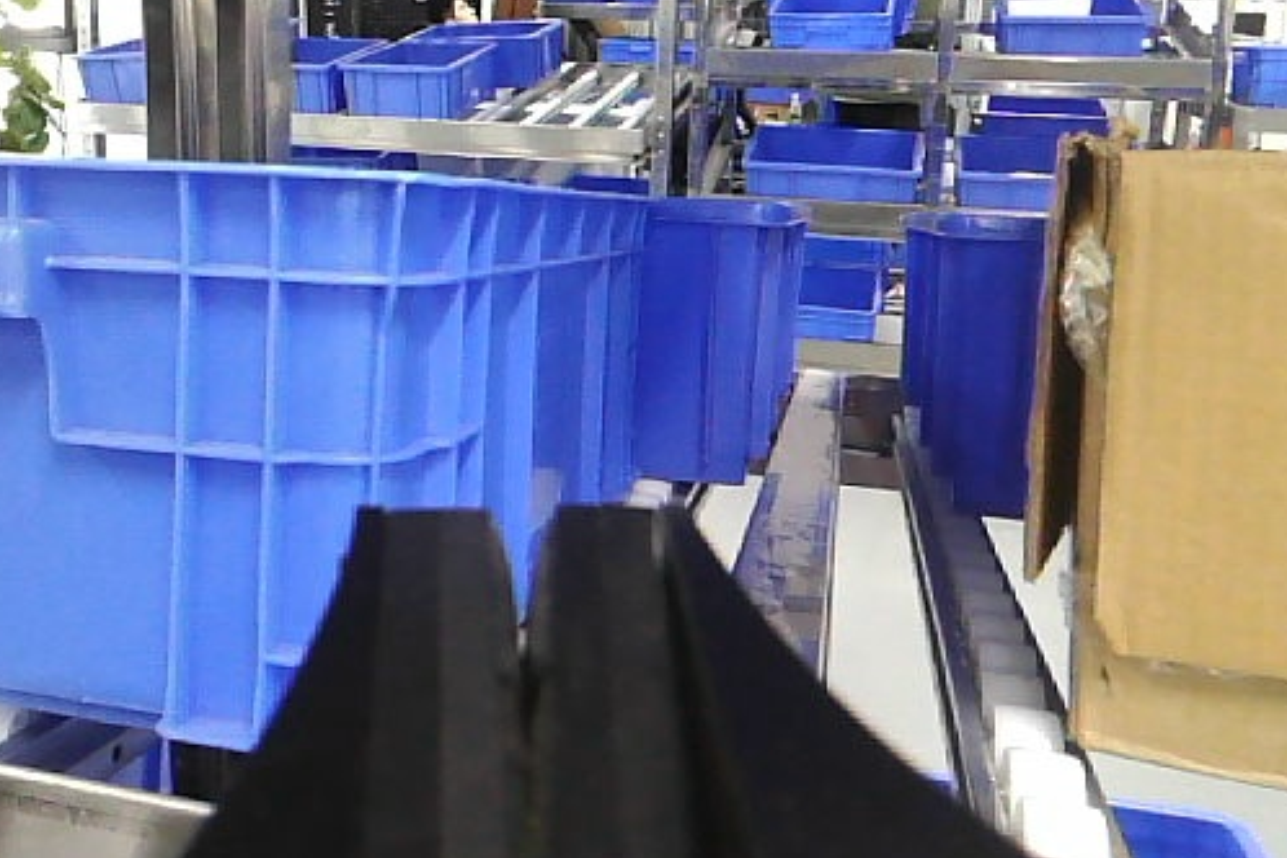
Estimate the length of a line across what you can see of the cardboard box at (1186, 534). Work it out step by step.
True size ≈ 18.9 cm
Endpoints: (1186, 153), (1186, 766)
Apparent size = 766 - 153 = 613 px
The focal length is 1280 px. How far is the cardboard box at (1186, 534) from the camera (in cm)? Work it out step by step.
Distance from the camera = focal length * true size / apparent size = 1280 * 18.9 / 613 = 39.5 cm
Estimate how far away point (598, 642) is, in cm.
9.5
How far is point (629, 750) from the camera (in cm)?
8.4
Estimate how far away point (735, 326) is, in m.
0.75
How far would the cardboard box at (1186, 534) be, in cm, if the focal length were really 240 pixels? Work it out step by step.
Distance from the camera = focal length * true size / apparent size = 240 * 18.9 / 613 = 7.4 cm
